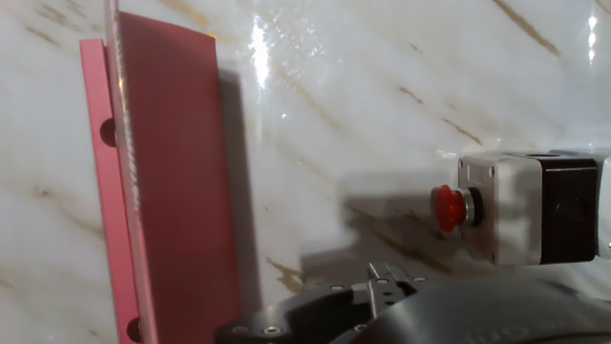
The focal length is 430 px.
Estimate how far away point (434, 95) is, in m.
0.350
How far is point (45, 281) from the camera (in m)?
0.363
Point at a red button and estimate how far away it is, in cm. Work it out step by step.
Pixel: (451, 208)
Edge pixels: (450, 189), (450, 231)
Size in pixels = 231 - 189 = 42 px
Physical size ≈ 3.1 cm
Distance = focal length · physical size / size in pixels = 430 · 3.1 / 42 = 31.7 cm
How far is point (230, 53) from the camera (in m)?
0.345
